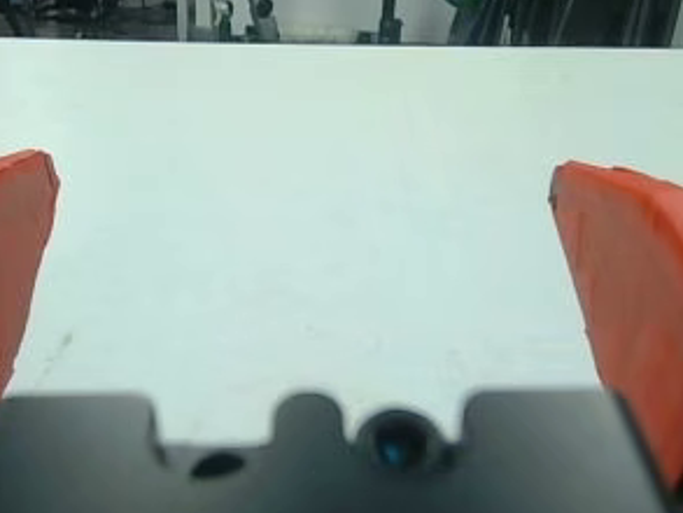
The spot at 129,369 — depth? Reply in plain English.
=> The distance between the lens and the spot at 129,369 is 9.1 inches.
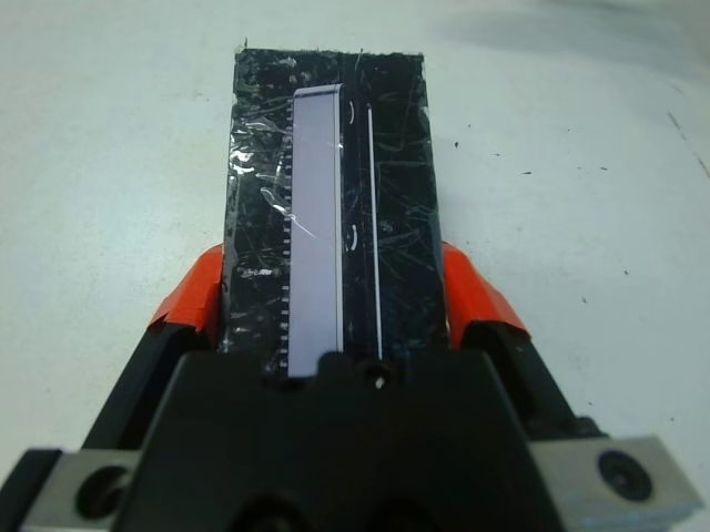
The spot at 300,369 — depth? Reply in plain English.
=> The distance between the lens and the spot at 300,369 is 3.6 inches.
